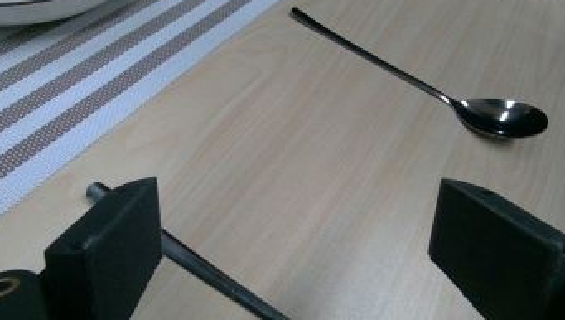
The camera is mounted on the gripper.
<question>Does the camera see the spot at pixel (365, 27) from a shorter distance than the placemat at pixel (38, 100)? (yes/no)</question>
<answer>no</answer>
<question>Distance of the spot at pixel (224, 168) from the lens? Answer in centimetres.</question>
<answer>around 18.1 cm</answer>
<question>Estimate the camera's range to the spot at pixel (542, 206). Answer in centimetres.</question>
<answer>around 20.9 cm</answer>
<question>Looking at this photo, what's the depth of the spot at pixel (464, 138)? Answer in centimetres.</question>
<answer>around 22.9 cm</answer>
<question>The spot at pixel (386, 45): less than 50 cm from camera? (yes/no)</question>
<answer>yes</answer>
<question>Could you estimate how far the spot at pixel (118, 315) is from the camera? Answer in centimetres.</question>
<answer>around 7.0 cm</answer>
